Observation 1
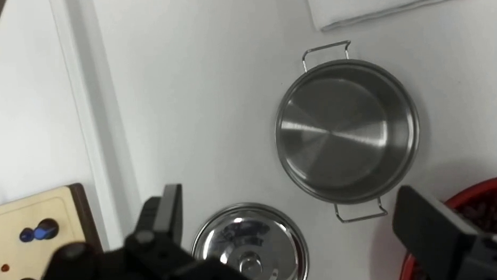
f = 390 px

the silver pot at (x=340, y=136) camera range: 0.31 meters.
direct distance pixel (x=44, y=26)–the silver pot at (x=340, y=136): 0.25 meters.
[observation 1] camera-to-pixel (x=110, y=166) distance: 0.29 meters.
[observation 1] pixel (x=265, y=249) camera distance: 0.31 meters.
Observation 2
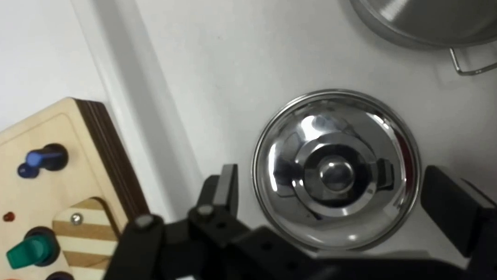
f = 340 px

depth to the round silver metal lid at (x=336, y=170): 0.19 meters.
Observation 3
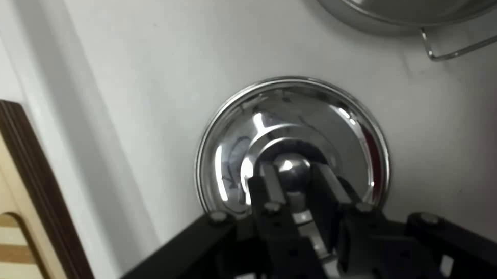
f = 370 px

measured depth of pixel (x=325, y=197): 0.15 meters.
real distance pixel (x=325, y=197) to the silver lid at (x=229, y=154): 0.05 meters.
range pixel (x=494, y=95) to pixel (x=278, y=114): 0.10 meters.
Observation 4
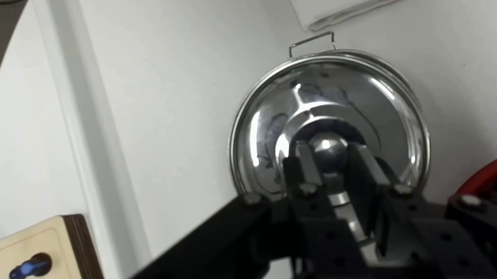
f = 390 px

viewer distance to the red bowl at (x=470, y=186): 0.22 meters.
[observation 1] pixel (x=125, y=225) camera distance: 0.29 meters.
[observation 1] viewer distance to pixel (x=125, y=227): 0.29 meters.
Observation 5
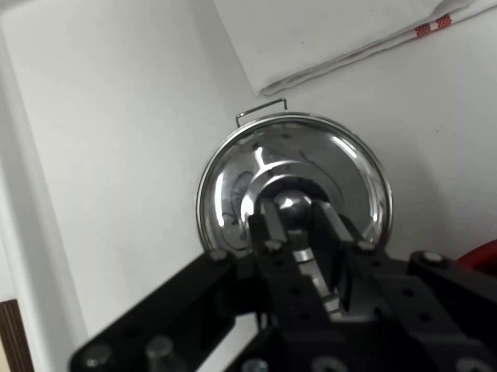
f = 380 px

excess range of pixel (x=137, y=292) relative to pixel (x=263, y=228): 0.11 meters.
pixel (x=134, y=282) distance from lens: 0.26 meters.
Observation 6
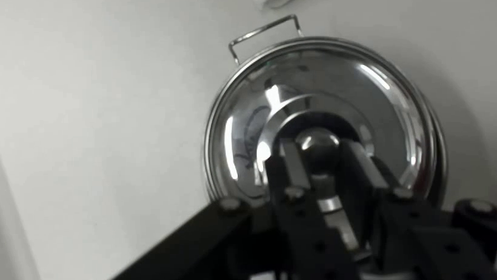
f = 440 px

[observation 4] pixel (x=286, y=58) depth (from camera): 0.30 meters.
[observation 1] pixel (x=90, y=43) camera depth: 0.31 meters.
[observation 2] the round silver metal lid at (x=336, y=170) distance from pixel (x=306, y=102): 0.04 meters.
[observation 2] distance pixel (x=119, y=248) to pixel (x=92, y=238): 0.11 meters.
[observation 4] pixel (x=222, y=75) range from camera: 0.31 meters.
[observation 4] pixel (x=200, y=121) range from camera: 0.30 meters.
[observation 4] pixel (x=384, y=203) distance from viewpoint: 0.13 meters.
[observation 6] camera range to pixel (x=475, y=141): 0.22 meters.
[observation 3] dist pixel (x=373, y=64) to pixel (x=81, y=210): 0.16 meters.
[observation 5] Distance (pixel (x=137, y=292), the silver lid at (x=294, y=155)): 0.14 meters.
